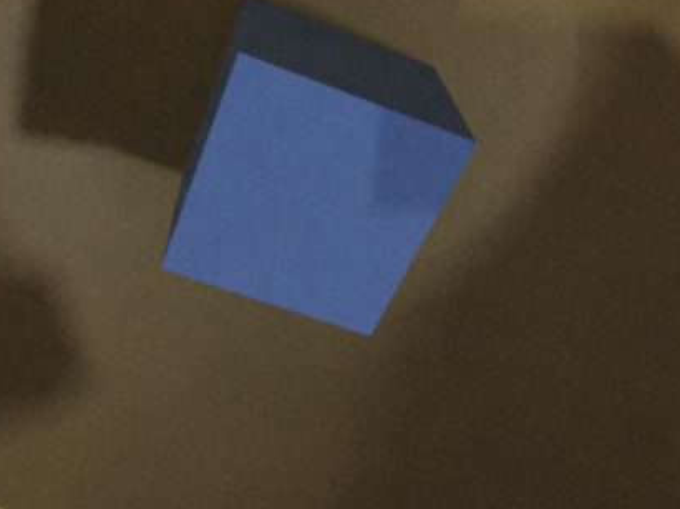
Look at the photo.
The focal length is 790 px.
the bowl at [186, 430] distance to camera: 6.3 inches
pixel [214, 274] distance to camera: 4.9 inches
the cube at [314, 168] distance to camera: 4.6 inches
